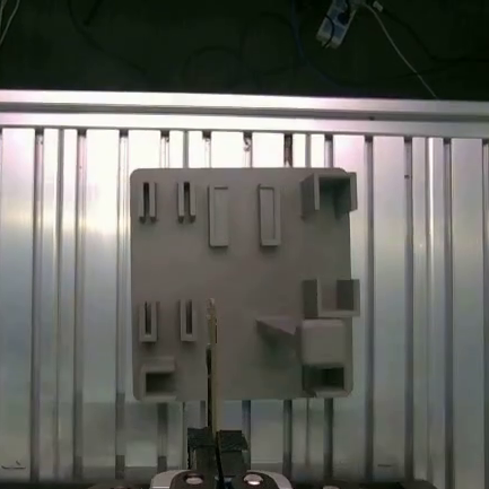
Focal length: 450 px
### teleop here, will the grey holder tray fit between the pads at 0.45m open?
Yes.

